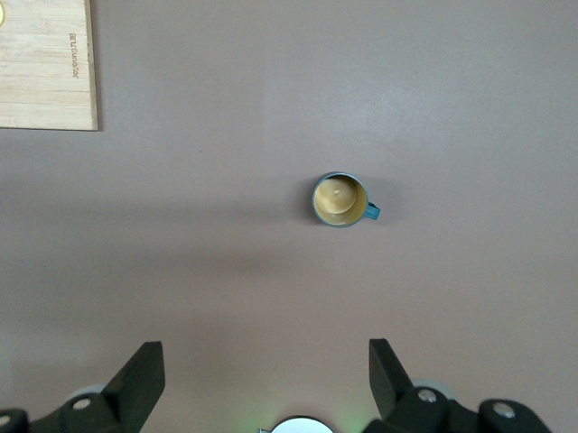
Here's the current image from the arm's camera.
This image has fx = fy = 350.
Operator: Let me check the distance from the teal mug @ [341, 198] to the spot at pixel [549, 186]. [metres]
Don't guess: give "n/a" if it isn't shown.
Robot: 0.350 m.
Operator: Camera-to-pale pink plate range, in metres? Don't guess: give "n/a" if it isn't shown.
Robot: n/a
